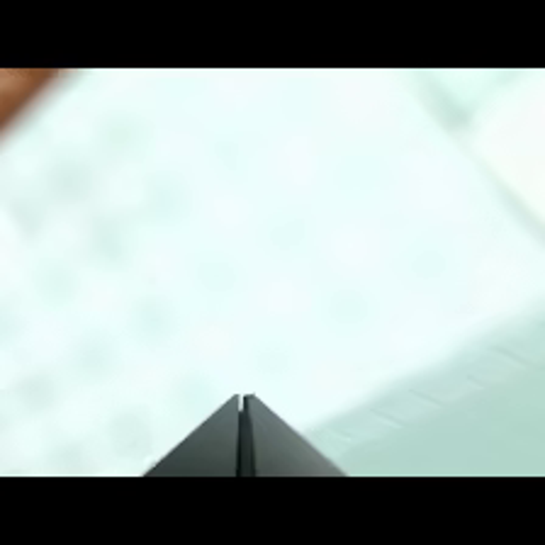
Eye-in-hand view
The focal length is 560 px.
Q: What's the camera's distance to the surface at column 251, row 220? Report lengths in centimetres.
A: Roughly 49.5 centimetres.
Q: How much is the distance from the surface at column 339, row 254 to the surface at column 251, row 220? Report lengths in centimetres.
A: Roughly 8.4 centimetres.
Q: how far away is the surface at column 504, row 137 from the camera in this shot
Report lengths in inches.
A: Roughly 17.1 inches.
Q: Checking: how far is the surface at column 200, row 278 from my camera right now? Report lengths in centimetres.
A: Roughly 50.8 centimetres.
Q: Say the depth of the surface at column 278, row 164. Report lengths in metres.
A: Roughly 0.492 metres.
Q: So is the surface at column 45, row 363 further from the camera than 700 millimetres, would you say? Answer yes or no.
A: No.
